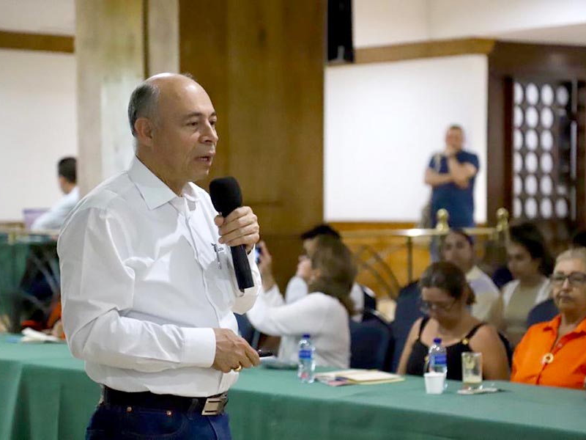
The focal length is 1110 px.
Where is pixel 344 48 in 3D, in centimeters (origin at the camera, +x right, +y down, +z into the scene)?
(35, -116, 754)

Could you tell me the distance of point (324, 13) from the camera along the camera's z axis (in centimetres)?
675

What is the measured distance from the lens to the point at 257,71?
6388 millimetres

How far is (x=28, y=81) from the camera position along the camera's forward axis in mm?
12831

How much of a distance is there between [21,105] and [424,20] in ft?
15.5

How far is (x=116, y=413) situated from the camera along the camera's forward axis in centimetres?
238

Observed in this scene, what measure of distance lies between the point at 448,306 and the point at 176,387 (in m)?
2.41

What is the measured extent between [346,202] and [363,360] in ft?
28.1

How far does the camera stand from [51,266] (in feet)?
26.0

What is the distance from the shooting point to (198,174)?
2409 millimetres

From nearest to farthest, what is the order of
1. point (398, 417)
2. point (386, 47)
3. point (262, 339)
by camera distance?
point (398, 417), point (262, 339), point (386, 47)

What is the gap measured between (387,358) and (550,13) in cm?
742

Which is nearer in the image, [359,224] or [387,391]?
[387,391]

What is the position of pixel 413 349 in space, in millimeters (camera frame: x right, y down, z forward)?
(515, 553, 4755)

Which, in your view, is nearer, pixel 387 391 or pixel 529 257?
pixel 387 391

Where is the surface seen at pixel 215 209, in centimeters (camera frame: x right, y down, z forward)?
(-17, -2, 250)

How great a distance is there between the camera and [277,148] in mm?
6524

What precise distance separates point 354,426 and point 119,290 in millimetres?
1456

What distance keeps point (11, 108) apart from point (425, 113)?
4783mm

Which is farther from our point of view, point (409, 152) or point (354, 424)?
point (409, 152)

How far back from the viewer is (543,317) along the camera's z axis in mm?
5110

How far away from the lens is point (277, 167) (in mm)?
6532

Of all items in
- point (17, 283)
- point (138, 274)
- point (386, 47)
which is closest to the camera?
point (138, 274)
